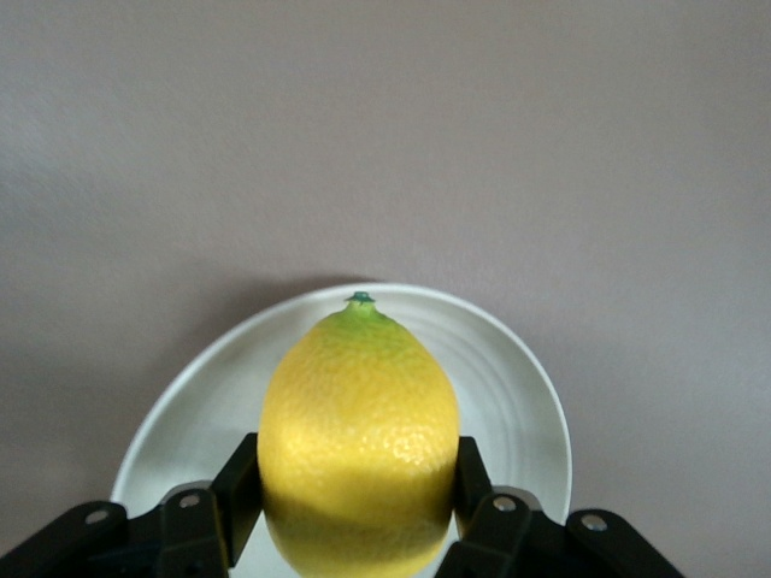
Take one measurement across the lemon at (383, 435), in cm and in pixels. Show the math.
Physical size ≈ 5.5 cm
Endpoints: (259, 435), (458, 435)
Apparent size = 458 − 259 = 199 px
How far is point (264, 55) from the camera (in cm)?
18.4
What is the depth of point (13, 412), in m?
0.169
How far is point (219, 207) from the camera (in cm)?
18.5
